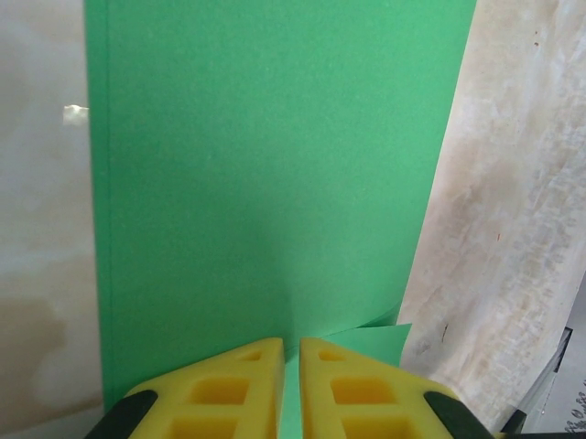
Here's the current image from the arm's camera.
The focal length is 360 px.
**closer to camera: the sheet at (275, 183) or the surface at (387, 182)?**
The sheet at (275, 183)

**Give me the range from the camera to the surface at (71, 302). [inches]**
About 2.2in

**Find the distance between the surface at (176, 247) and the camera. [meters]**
About 0.065m

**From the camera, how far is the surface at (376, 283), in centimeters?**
About 11.7cm

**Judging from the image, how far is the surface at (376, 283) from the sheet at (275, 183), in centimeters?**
About 5.9cm

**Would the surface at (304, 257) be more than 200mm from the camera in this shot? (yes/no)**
No

